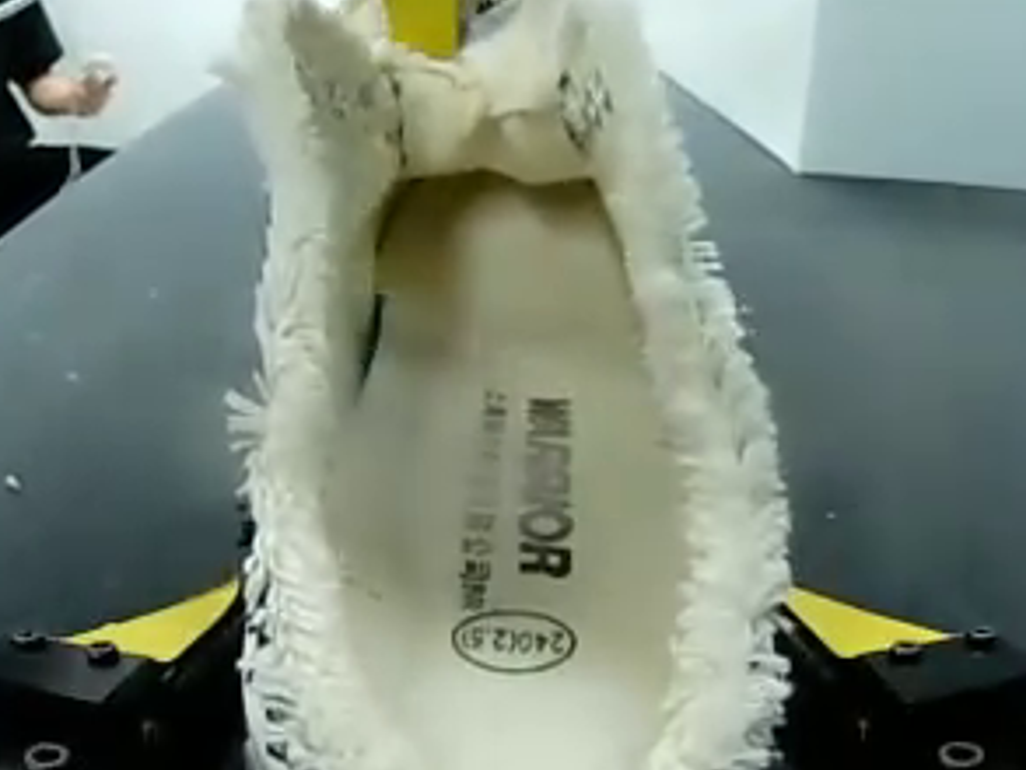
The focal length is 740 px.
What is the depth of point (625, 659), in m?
0.094
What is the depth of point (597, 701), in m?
0.090
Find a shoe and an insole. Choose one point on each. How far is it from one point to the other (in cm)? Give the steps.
Shoe: pixel (597, 701), depth: about 9.0 cm
Insole: pixel (502, 488), depth: about 12.0 cm
Difference in the image plane: about 2.7 cm
Depth difference = 12.0 - 9.0 = 3.0 cm
Distance = sqrt(difference in the image plane^2 + depth difference^2) = sqrt(2.7^2 + 3.0^2) = 4.0 cm
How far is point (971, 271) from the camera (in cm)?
26.4
